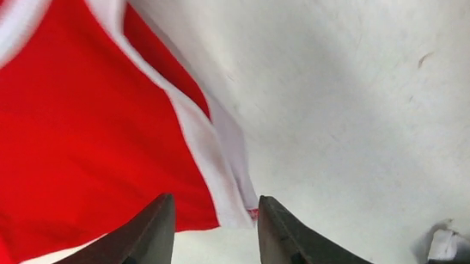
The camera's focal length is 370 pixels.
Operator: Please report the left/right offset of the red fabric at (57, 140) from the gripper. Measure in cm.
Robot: left by 8 cm
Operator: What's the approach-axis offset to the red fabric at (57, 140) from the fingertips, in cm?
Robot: 4 cm
